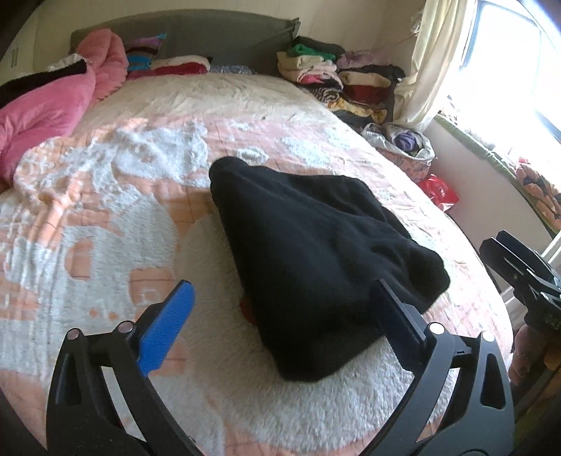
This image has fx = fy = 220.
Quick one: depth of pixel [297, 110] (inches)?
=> Pixel [297, 110] is at a depth of 29.2 in.
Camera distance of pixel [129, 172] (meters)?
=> Pixel [129, 172] lies at roughly 0.272 m from the camera.
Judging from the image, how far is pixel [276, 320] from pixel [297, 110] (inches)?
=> The Euclidean distance from pixel [276, 320] to pixel [297, 110] measures 31.0 in.
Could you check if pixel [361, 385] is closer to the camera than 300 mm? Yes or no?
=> yes
